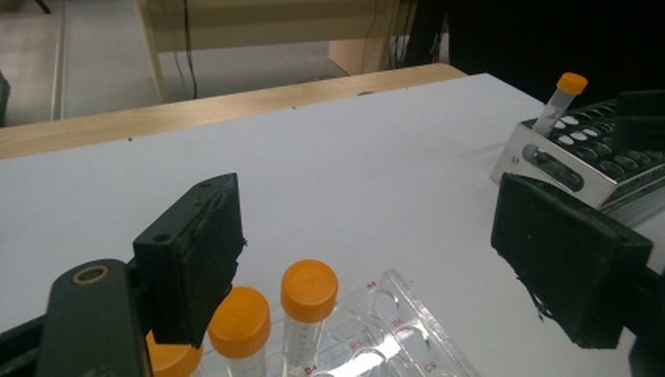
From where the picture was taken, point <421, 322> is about 17 centimeters away.
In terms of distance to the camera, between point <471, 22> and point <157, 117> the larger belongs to point <471, 22>.
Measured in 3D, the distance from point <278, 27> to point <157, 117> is 126 centimeters.
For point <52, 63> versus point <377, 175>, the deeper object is point <52, 63>.
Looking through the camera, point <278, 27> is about 154 centimeters away.
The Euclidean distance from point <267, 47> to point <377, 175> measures 235 centimeters.
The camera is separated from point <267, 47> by 244 centimeters.
